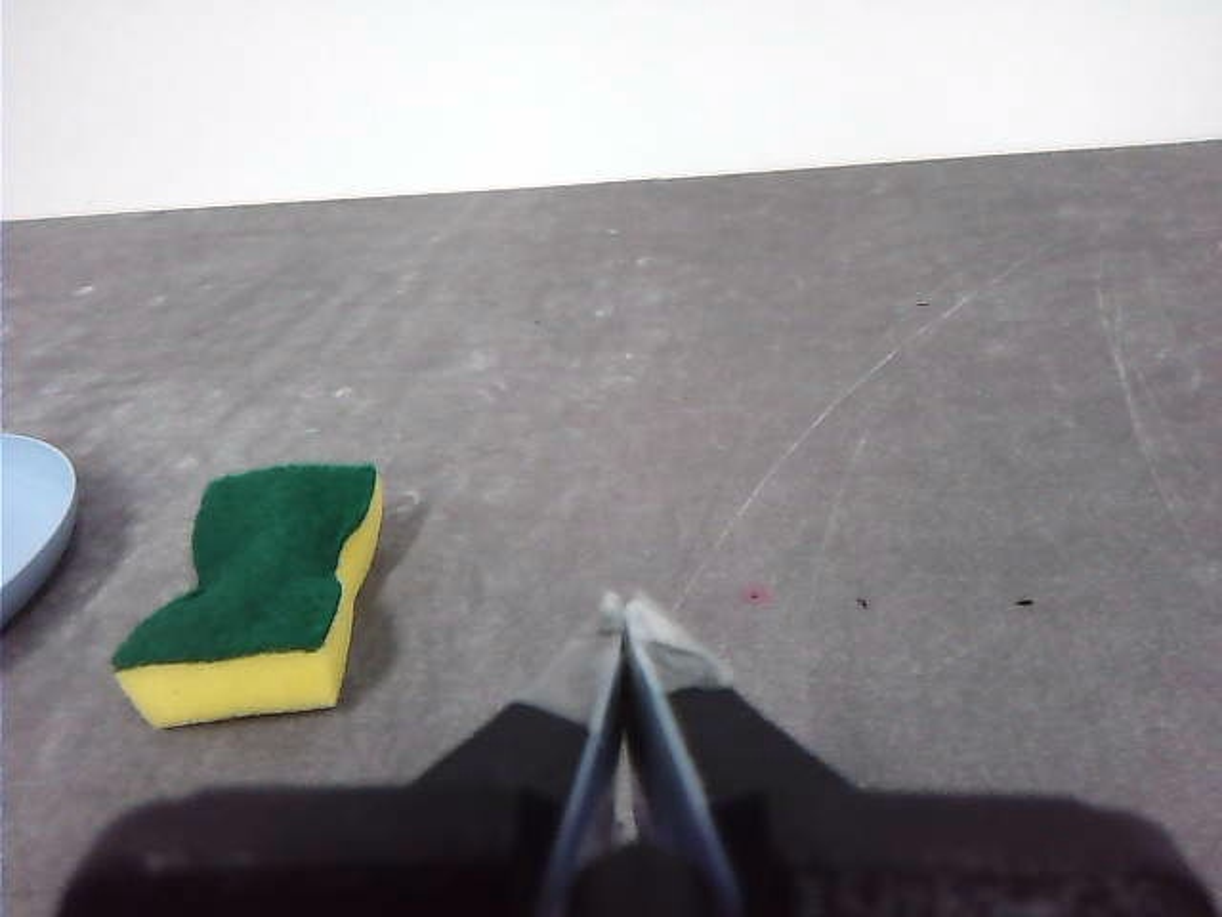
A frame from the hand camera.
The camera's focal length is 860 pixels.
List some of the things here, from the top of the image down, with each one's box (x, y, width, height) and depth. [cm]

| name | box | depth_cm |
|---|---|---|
| light blue plate | [0, 434, 76, 193] | 39.2 |
| green and yellow sponge | [113, 464, 269, 264] | 29.8 |

